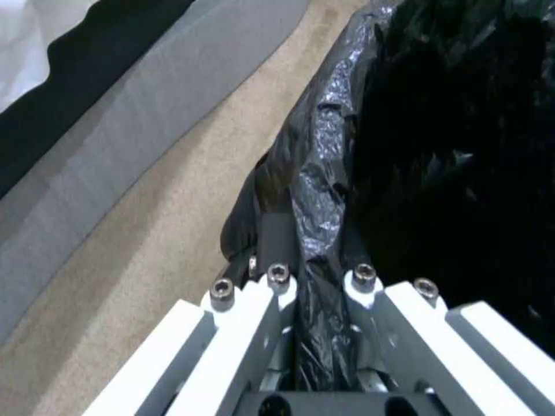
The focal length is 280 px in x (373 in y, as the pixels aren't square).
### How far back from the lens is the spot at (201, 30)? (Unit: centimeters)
58.1 cm

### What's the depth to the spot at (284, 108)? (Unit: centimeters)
70.6 cm

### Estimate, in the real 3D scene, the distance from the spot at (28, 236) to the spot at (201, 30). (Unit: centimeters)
41.0 cm

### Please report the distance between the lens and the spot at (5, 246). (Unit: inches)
15.5 in

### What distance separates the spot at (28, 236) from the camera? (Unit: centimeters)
41.9 cm

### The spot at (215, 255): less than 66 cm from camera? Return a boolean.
true

